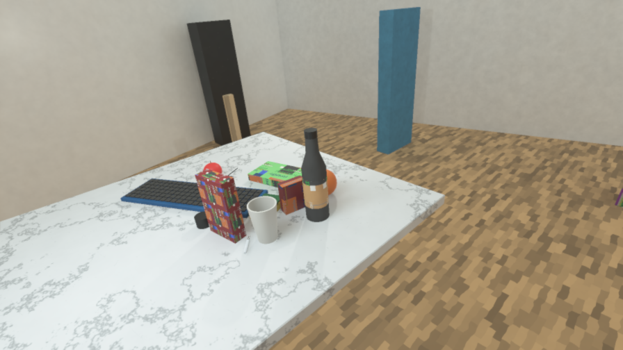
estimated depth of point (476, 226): 191.4 centimeters.
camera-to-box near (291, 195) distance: 79.9 centimeters.
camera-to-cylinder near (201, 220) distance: 77.6 centimeters.
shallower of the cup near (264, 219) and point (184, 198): The cup near (264, 219).
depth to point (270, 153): 119.6 centimeters.
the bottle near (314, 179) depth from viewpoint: 71.9 centimeters.
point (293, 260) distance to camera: 65.9 centimeters.
